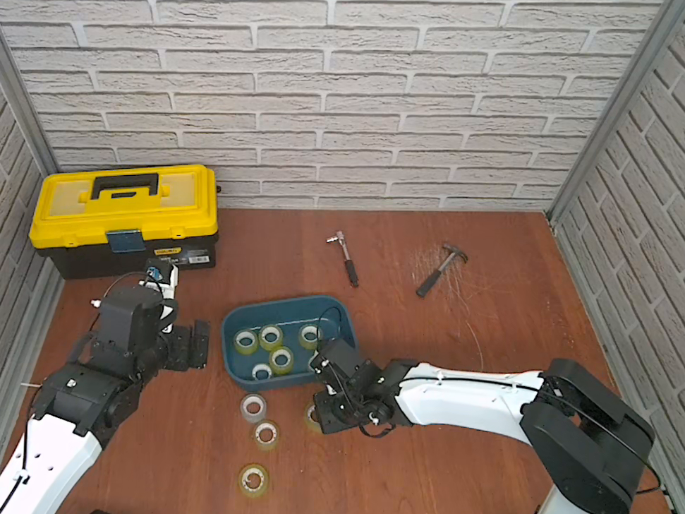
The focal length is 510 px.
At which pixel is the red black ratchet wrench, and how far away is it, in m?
(353, 278), 1.100 m
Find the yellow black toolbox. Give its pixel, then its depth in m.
(87, 222), 0.990 m
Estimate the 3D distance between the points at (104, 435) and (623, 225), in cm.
103.4
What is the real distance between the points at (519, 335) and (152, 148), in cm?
87.1
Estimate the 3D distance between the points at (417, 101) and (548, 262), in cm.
46.8
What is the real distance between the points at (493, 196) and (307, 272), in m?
0.51
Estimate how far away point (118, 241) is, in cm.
100.2
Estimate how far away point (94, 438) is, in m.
0.49
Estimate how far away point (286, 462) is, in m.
0.86
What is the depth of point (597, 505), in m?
0.48
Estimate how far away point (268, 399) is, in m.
0.92
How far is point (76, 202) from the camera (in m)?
1.00
